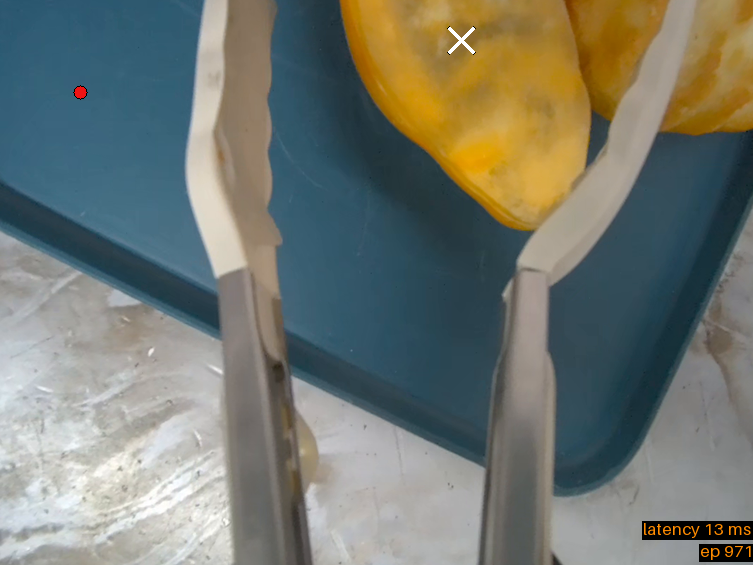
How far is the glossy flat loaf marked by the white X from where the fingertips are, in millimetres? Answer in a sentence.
From the fingertips, the distance to the glossy flat loaf marked by the white X comes to 119mm.
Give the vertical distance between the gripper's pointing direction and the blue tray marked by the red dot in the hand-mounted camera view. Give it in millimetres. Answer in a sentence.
On the wrist cam picture, the blue tray marked by the red dot is away from where the fingers aim, vertically, by 73mm up.
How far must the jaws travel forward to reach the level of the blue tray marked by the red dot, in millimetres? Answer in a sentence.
Measured along the approach axis, the fingertips are short of the blue tray marked by the red dot by 98mm.
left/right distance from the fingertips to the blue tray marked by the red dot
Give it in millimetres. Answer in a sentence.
To be in line with the blue tray marked by the red dot, the fingertips should slide 96mm left.
